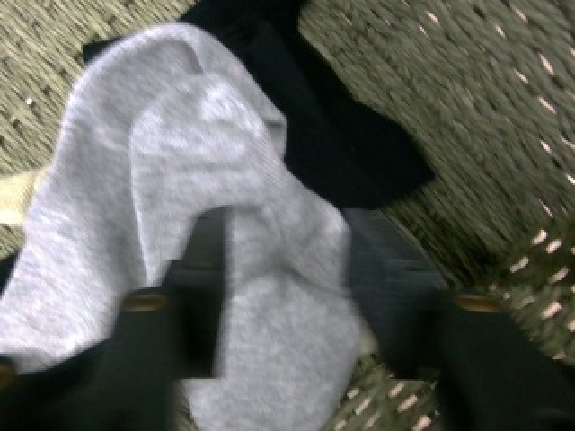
The range from the camera to pixel [272, 94] is 13.7 cm.
Pixel [548, 142] appears at a camera distance of 12.4 cm.
Looking through the camera, pixel [574, 259] is about 13.7 cm away.
